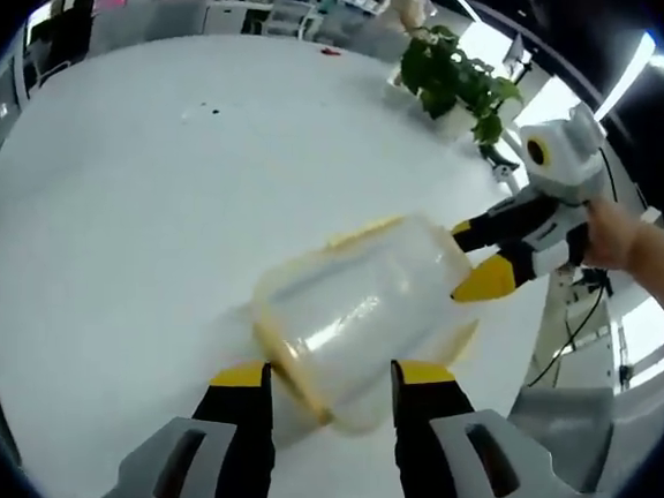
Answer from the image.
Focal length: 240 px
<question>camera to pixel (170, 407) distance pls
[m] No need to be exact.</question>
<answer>It's 0.12 m away.</answer>
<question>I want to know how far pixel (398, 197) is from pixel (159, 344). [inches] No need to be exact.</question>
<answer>Roughly 13 in.</answer>
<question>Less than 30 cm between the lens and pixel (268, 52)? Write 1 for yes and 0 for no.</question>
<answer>0</answer>
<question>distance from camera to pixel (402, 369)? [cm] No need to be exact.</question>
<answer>Somewhere near 9 cm.</answer>
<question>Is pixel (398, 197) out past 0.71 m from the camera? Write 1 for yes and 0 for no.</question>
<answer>0</answer>
